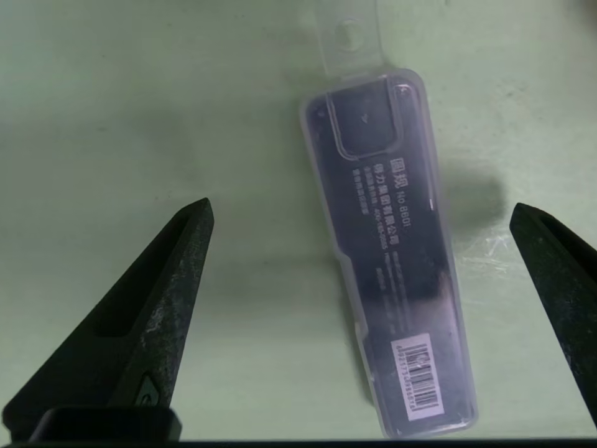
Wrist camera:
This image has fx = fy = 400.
What depth would a depth sensor at the camera report for the spot at pixel (420,51)?
(A) 5.5 cm
(B) 11.8 cm
B
Say how much deeper the spot at pixel (310,415) sits than the spot at pixel (356,236).
(A) 1.9 cm
(B) 3.8 cm
B
Which sits closer to the camera, the spot at pixel (571,325) or the spot at pixel (482,48), in this frame?
(A) the spot at pixel (482,48)
(B) the spot at pixel (571,325)
B
Report the depth value at the spot at pixel (321,331).
(A) 5.9 cm
(B) 14.7 cm
(C) 23.3 cm
(D) 9.3 cm
B
Say the depth of the spot at pixel (199,404).
(A) 4.4 cm
(B) 8.3 cm
(C) 16.0 cm
(D) 30.5 cm
C
